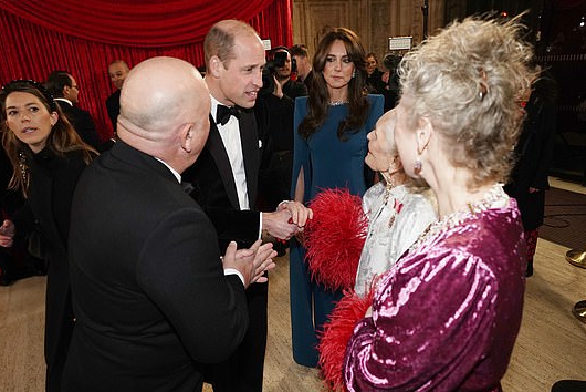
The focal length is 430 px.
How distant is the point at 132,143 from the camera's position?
1223 millimetres

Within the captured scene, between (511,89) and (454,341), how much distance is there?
22.3 inches

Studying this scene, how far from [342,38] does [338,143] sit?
640 millimetres

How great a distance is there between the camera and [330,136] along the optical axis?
2624 mm

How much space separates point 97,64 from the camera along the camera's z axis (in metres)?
4.98

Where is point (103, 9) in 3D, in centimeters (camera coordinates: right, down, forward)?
(-212, -208, 484)

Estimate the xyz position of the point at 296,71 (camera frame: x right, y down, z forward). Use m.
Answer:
(0.05, -1.64, 5.76)

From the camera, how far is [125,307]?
120 cm

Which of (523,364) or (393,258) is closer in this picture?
(393,258)

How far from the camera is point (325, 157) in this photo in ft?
8.58

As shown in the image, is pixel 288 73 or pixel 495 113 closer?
pixel 495 113

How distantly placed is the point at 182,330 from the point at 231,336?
14cm

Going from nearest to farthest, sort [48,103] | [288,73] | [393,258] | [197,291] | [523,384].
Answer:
[197,291] → [393,258] → [48,103] → [523,384] → [288,73]

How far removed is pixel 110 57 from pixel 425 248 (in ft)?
16.4

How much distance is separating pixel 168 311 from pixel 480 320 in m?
0.76

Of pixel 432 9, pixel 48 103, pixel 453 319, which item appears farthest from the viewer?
pixel 432 9

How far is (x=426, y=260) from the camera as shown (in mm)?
993

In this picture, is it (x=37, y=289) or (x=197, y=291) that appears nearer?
(x=197, y=291)

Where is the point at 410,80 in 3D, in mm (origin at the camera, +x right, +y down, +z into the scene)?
(275, -270, 1024)

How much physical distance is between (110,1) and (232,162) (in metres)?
3.79

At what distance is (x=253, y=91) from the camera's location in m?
2.13

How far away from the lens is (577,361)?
287 cm

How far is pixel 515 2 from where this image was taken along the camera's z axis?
779 centimetres
